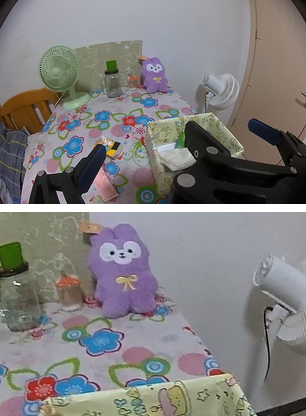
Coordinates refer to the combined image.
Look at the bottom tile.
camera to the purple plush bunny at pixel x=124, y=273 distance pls 61.8 centimetres.
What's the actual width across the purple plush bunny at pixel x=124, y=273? 12.9 centimetres.
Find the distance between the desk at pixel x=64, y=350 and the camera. 55.0 centimetres.
